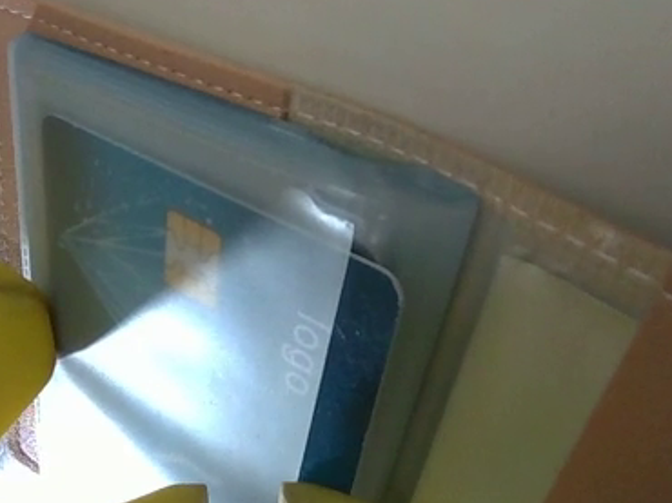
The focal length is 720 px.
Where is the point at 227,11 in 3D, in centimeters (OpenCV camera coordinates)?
(-1.3, -2.8, 8.4)

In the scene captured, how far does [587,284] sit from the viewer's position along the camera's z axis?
0.231 ft

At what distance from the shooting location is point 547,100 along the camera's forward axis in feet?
0.222

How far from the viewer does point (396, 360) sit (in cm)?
7.9

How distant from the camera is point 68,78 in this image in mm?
94

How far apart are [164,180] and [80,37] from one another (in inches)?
1.10

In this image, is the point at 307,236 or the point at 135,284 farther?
the point at 135,284

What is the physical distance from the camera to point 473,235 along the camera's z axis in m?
0.075

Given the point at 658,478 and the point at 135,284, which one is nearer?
the point at 658,478

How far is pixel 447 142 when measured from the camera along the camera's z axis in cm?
7.4

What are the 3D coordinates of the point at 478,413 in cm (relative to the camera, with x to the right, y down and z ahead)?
(1.5, 1.8, 8.1)

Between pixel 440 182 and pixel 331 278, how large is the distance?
1.5cm

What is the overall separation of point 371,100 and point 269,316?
1.09 inches

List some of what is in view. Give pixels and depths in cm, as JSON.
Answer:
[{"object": "blue credit card", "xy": [204, 300], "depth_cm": 9.1}]

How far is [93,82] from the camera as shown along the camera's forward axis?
91mm

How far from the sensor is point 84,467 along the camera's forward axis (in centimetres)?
13.1

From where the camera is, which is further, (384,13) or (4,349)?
(4,349)
